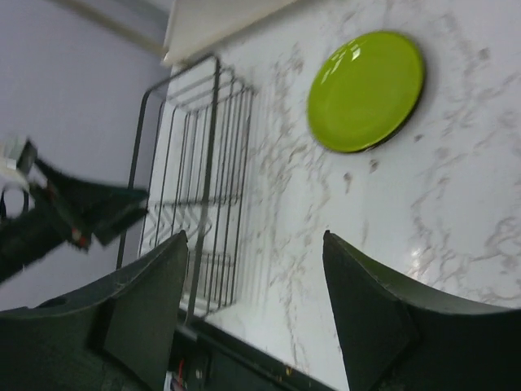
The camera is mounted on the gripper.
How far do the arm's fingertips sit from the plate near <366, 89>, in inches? 12.7 inches
